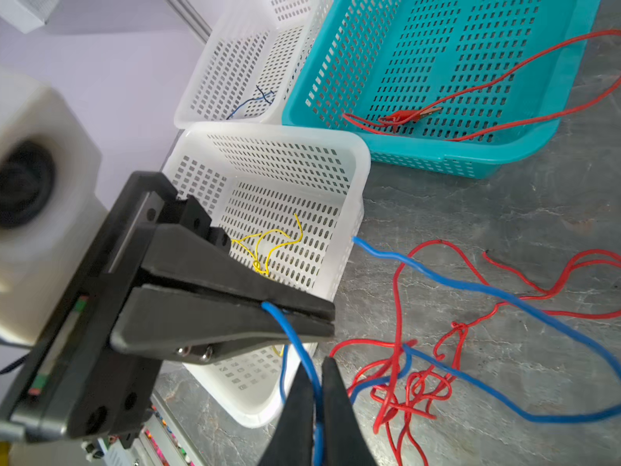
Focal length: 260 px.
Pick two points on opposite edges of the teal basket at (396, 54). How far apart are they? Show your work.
Actual size ≈ 25.7 cm
Edge pixels: (294, 89), (571, 89)
Size in pixels = 571 - 294 = 277 px
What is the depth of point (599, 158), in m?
0.242
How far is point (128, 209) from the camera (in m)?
0.119
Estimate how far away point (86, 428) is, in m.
0.084
